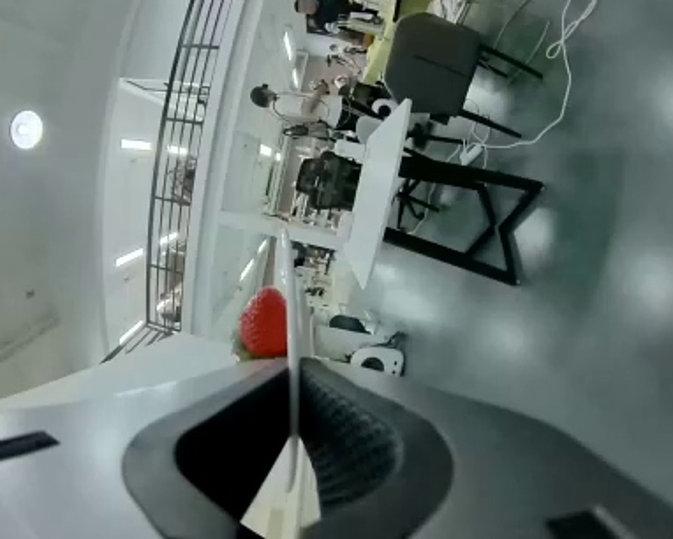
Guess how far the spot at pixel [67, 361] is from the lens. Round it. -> 4.0 meters.
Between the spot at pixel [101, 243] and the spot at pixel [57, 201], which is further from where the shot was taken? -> The spot at pixel [101, 243].
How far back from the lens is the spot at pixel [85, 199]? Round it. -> 3.4 meters.
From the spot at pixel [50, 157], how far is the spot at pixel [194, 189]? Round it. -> 2.7 meters.
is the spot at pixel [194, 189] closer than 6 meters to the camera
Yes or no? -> Yes.
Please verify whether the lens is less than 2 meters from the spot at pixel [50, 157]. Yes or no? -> No.
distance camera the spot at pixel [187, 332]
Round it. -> 4.5 meters.
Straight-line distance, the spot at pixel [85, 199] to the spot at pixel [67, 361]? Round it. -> 3.7 meters.
